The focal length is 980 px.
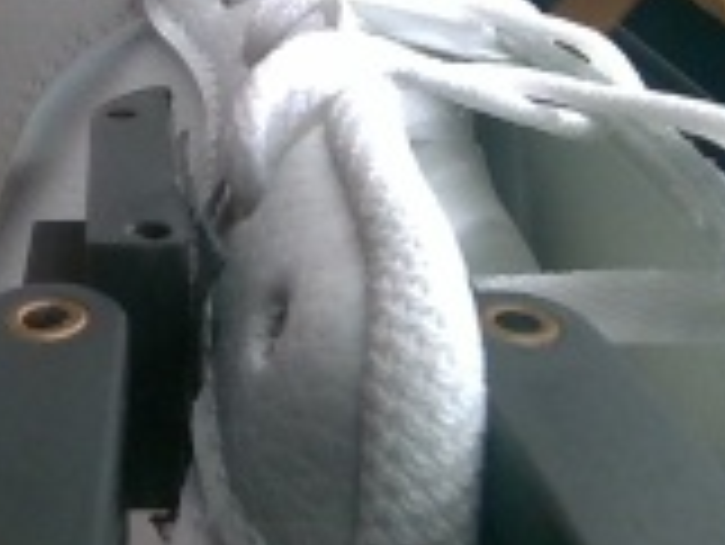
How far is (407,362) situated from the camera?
74mm

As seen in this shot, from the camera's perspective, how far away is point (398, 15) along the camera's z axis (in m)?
0.14

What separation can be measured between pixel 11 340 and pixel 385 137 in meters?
0.04

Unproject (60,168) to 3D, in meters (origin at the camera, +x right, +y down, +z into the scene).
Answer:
(-0.043, -0.015, 0.133)

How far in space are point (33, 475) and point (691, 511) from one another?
0.04 meters

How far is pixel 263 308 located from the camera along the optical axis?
8.5 cm

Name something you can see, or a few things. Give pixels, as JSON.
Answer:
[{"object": "lace", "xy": [403, 394]}]

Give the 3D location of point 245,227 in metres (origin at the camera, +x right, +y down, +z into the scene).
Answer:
(-0.011, -0.004, 0.091)

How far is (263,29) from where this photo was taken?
12.4cm

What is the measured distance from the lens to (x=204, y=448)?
0.09 meters

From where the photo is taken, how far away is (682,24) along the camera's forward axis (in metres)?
1.23

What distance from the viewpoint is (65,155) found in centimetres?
13.4

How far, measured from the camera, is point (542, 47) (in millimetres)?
143

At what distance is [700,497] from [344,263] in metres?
0.03

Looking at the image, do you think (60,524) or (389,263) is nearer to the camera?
(60,524)

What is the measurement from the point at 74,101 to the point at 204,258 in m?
0.06

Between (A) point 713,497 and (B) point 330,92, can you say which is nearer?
(A) point 713,497

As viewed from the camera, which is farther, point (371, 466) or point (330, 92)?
point (330, 92)
